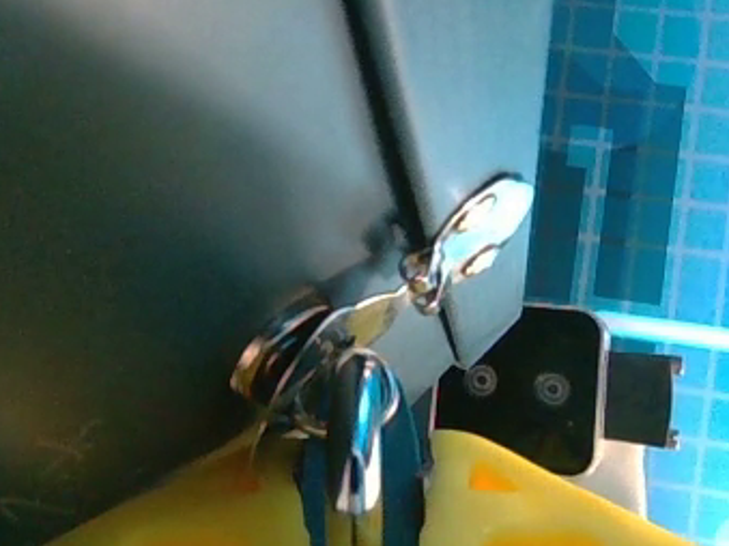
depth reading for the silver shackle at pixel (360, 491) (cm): 6.7
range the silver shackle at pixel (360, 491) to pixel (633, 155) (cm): 65.5
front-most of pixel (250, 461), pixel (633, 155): pixel (250, 461)
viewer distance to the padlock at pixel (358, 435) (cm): 6.9
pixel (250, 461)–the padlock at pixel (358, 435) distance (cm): 2.1
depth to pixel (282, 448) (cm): 8.9
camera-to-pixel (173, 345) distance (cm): 6.8
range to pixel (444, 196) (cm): 9.5
